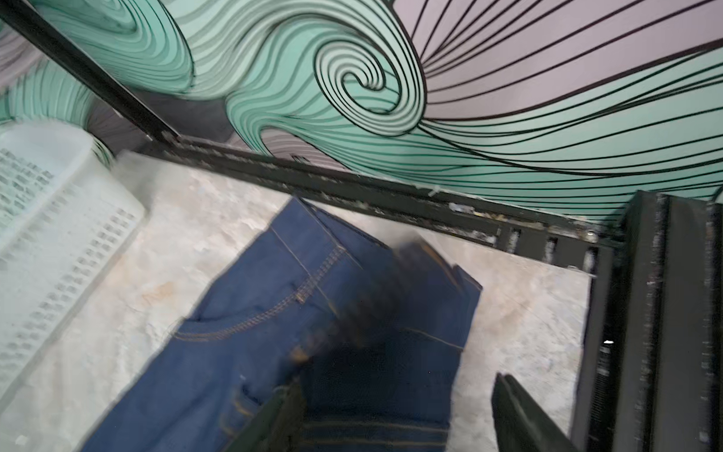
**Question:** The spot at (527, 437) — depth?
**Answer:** approximately 6.8 centimeters

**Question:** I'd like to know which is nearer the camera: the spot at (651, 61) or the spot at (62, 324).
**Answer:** the spot at (651, 61)

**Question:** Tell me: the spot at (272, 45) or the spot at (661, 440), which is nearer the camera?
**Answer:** the spot at (661, 440)

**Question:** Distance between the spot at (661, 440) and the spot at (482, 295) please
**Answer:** approximately 12.2 centimeters

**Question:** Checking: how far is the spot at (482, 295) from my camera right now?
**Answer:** approximately 22.9 centimeters

